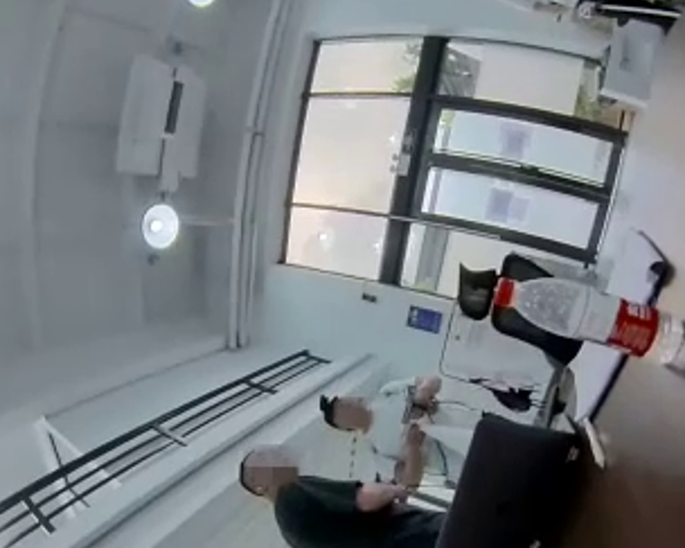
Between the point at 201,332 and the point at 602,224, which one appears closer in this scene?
the point at 602,224

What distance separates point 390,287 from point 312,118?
106.30 inches

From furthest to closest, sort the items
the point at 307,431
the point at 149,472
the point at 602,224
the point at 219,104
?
the point at 219,104 > the point at 602,224 > the point at 307,431 > the point at 149,472

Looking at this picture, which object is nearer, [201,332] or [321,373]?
[321,373]

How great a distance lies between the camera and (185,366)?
435.0 centimetres

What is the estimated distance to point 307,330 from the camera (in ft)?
15.925

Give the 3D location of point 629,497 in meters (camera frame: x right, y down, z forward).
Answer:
(0.325, 0.231, 0.239)

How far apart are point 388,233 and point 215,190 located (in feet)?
8.092

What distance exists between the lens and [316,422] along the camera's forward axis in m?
2.857

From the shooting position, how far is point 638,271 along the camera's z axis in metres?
0.436

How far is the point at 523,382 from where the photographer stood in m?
3.266

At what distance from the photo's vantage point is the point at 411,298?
419.4cm

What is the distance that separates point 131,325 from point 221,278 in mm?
1421

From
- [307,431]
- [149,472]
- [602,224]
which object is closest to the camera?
[149,472]

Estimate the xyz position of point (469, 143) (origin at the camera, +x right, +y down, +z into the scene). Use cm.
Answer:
(146.2, -166.1, 409.9)

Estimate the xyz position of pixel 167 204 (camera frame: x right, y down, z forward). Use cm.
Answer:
(-221.5, -97.1, 447.5)

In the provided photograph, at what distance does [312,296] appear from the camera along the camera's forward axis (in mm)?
4848

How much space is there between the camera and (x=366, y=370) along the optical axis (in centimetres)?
394.6

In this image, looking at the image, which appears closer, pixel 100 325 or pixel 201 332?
pixel 100 325

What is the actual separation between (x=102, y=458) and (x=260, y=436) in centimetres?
143.5

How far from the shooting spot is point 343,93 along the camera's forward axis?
481.0cm

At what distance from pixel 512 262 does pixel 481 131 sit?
3.426 m

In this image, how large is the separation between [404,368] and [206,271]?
10.970 ft
